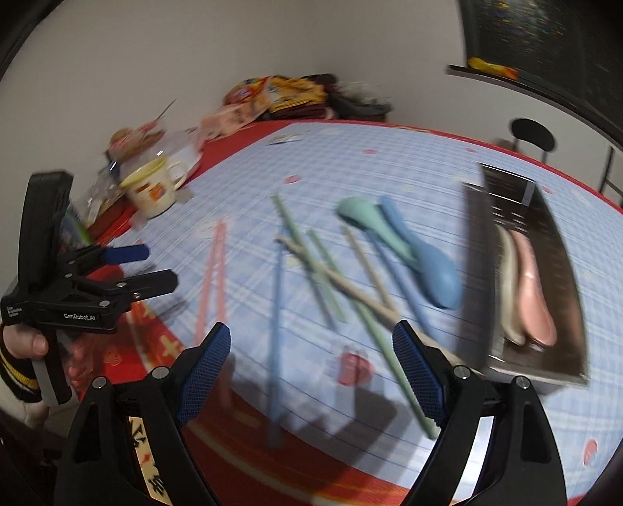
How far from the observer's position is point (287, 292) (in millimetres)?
206

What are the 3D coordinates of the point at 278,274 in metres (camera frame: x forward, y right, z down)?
(0.222, -0.030, 0.015)

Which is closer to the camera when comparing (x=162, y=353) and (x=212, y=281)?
(x=162, y=353)

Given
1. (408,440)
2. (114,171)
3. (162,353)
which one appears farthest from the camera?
(114,171)

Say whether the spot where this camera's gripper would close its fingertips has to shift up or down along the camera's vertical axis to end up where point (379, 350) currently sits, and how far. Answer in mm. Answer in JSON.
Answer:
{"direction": "down", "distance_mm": 28}

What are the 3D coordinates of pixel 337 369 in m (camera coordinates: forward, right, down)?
(0.151, 0.019, 0.076)

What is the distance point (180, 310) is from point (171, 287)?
2.17 inches

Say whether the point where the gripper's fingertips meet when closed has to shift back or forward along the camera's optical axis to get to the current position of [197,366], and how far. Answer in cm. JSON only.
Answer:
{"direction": "back", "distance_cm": 5.4}

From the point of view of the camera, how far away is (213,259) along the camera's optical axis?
0.832 feet

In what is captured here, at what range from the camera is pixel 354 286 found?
0.191 meters

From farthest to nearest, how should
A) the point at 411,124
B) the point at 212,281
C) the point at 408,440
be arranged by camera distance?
the point at 411,124
the point at 212,281
the point at 408,440

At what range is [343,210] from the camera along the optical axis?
26.2 cm

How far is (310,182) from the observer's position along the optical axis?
0.340 metres

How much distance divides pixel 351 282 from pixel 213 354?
132 millimetres

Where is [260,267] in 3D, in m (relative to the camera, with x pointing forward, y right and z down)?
(0.233, -0.049, 0.008)

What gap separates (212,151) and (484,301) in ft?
2.254

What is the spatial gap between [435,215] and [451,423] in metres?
0.246

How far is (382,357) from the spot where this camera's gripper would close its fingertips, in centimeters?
6.3

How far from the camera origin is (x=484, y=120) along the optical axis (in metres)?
0.807

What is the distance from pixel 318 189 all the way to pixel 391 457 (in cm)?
31.2

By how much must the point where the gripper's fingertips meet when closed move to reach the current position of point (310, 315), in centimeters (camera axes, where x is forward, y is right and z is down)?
(5.8, 0.0, 0.8)

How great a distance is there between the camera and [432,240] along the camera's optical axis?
22.1 centimetres

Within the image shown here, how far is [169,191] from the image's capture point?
0.359 m

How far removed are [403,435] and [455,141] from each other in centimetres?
54.4

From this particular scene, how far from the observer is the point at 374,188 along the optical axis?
1.000ft

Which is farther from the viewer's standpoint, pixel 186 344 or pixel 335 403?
pixel 186 344
